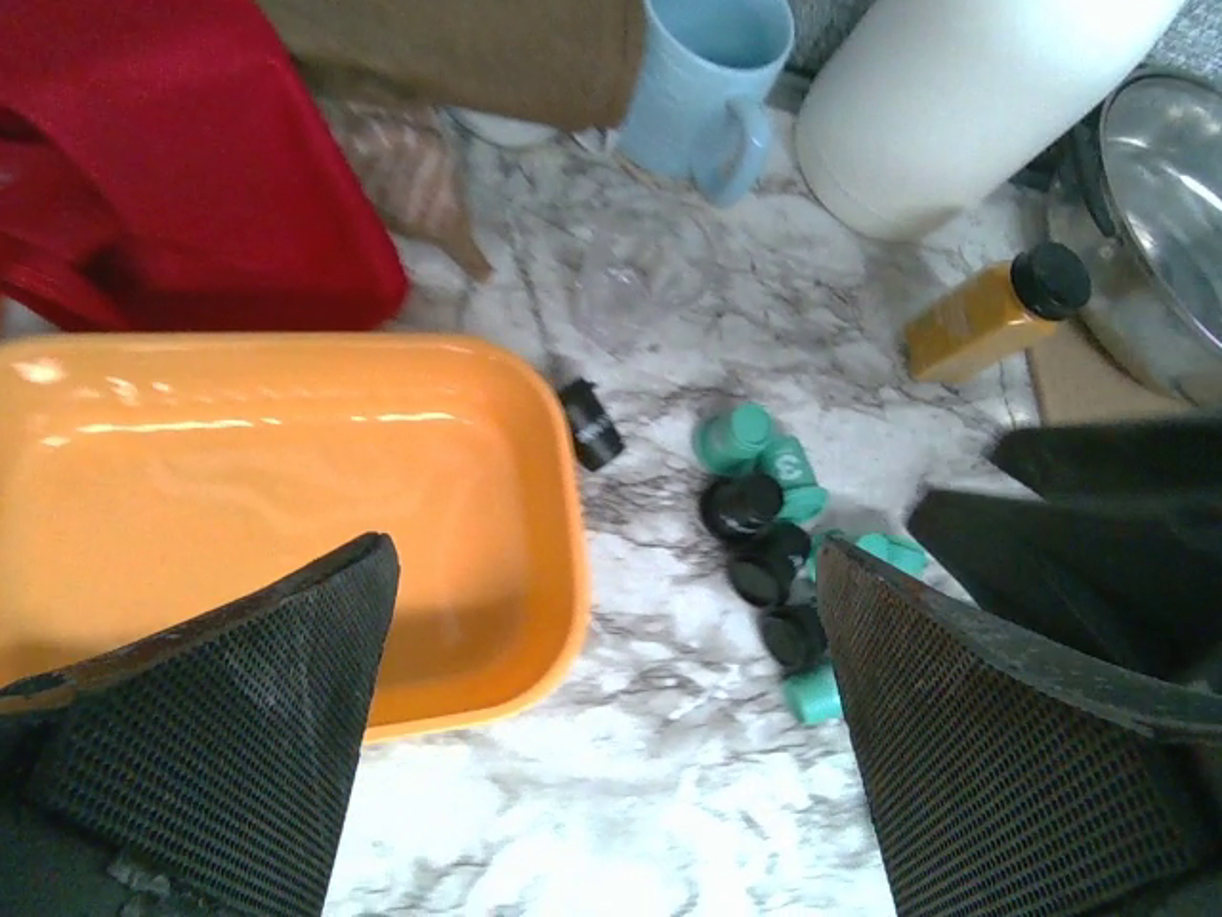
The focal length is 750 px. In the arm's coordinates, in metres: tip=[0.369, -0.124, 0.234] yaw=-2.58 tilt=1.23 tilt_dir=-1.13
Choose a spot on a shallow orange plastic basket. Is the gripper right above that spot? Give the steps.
Shallow orange plastic basket: pixel (180, 469)
Spot straight below the gripper: (449, 649)
Error right in the image ≈ -0.126 m
Error up in the image ≈ 0.076 m
Image right, in the arm's axes = (cos(yaw), sin(yaw)) = (cos(-2.58), sin(-2.58)) = (-0.846, -0.533)
Image up, in the arm's axes = (-sin(yaw), cos(yaw)) = (0.533, -0.846)
Move = error right · image right + error up · image up = -0.126 · (-0.846, -0.533) + 0.076 · (0.533, -0.846) = (0.147, 0.003) m
New position = tip + move = (0.369, -0.124) + (0.147, 0.003) = (0.516, -0.121) m
Distance to move = √(0.147² + 0.003²) = 0.147 m
Lined up (within 0.02 m)? 0.147 ≥ 0.02, so no
